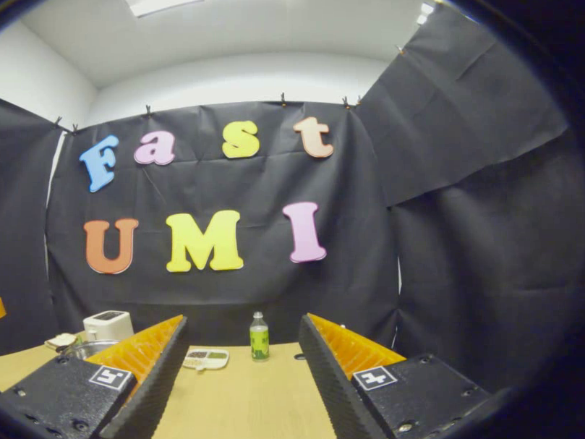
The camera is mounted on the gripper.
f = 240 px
Between point x=110, y=184 and point x=127, y=86, the nearer to the camera turns out to be point x=110, y=184.
Measured from the camera, point x=354, y=124 is 1271 mm away.
The distance between the camera and point x=419, y=257 comes out to 897 mm.
The actual distance between point x=127, y=86 and point x=209, y=199 is close to 1698 mm.
The scene depth at point x=209, y=199 is 1053 mm.
Measured in 3D, the distance from point x=419, y=257 to point x=256, y=194 is 827 mm.
In the real scene, point x=354, y=124 and point x=110, y=184 are separated by 1424 mm, point to point.
The depth of point x=256, y=194 is 1099 mm.
